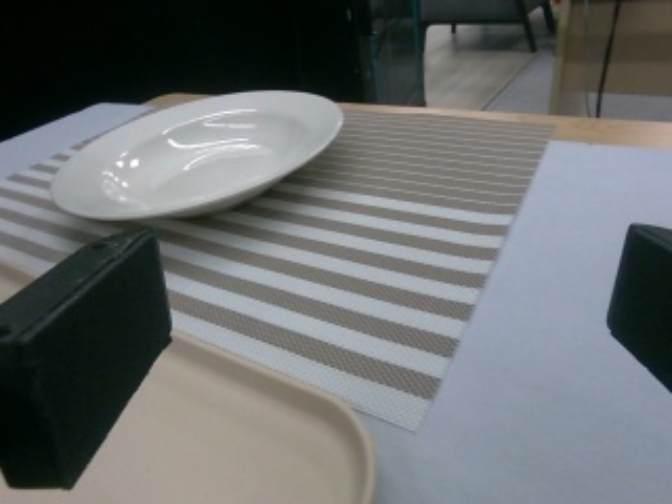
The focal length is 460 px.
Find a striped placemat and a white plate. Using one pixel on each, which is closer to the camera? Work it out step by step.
Striped placemat: pixel (328, 278), depth ≈ 24.5 cm
White plate: pixel (194, 158), depth ≈ 38.7 cm
Comparison: 24.5 < 38.7
Closer: striped placemat
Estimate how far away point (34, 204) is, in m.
0.37
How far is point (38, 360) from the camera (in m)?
0.06
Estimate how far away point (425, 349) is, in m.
0.20
